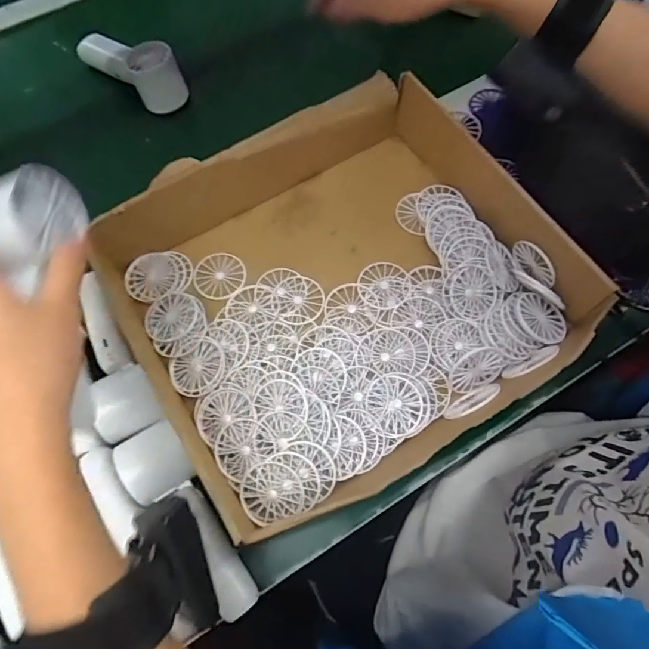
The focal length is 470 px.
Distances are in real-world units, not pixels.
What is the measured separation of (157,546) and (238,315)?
233 millimetres

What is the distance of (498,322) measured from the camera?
42.1cm

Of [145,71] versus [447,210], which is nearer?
[447,210]

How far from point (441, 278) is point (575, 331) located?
0.413 ft

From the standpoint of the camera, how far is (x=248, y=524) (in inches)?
14.62

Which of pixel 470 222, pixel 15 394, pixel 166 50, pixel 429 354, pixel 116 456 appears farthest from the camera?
pixel 166 50

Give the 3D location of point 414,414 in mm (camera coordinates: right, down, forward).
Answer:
(73, 74, 386)

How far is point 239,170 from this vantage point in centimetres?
45.4

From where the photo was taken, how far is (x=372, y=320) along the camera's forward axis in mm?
442

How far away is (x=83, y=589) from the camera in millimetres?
209

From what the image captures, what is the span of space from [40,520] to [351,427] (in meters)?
0.230

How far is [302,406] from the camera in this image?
1.266 ft

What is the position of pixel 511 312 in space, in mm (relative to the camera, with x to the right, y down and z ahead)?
(168, -11, 425)

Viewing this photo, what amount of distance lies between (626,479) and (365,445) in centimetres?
17.6

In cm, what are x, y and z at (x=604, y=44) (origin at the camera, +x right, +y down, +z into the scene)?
(20.1, -20.1, 33.9)

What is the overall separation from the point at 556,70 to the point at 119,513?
0.471 metres

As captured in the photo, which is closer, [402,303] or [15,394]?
[15,394]

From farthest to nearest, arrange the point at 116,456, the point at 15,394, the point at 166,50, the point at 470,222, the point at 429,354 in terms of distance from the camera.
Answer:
the point at 166,50 > the point at 470,222 > the point at 429,354 > the point at 116,456 > the point at 15,394

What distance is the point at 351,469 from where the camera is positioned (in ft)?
1.237

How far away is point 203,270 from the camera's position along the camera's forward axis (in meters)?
0.471

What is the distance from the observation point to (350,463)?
37.8 cm

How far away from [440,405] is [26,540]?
0.306m

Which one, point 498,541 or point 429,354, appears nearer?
point 498,541
